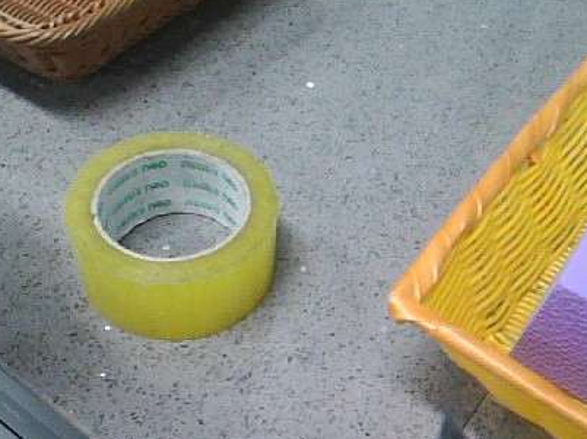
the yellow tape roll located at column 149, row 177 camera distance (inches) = 16.0
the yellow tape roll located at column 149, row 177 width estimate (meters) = 0.102
